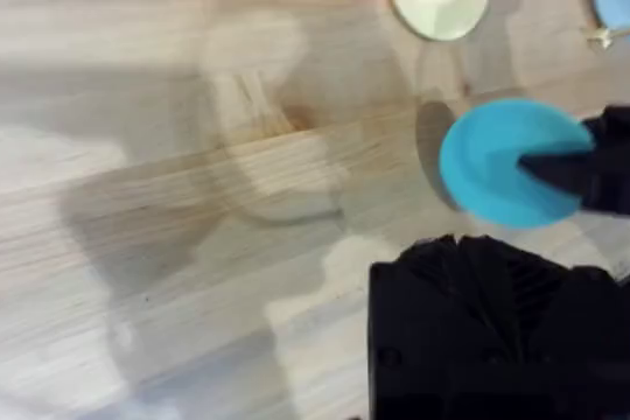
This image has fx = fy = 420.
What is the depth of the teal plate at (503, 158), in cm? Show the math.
Actual span ≈ 9.6 cm
Opposite edges: (500, 223), (526, 100)
Span in pixels = √((526 − 500)² + (223 − 100)²) = 126 px
Distance = focal length × actual span ÷ span in pixels = 420 × 9.6 ÷ 126 = 32.0 cm
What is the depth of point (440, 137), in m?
0.384
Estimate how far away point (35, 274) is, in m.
0.244
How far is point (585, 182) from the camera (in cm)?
27.4
